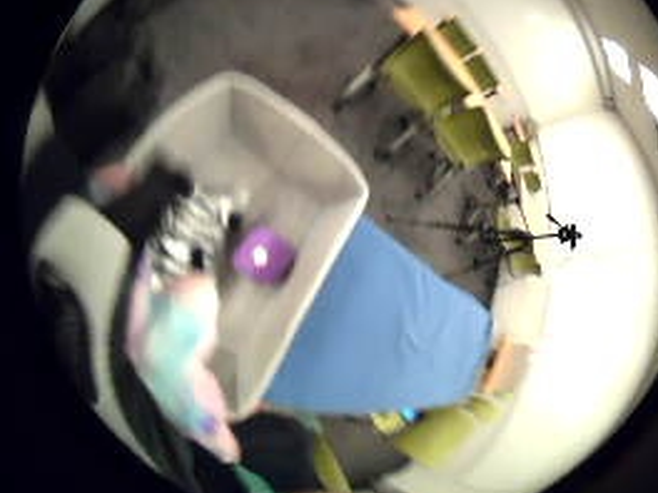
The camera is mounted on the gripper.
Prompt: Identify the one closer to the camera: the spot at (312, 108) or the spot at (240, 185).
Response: spot at (240, 185)

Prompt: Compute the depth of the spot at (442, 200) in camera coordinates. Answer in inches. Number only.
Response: 53.3

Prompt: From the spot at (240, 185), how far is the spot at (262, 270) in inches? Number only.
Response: 5.8

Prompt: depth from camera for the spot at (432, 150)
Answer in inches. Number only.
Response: 52.9

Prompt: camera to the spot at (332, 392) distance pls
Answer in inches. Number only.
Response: 14.2

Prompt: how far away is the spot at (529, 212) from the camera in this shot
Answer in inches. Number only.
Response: 41.0

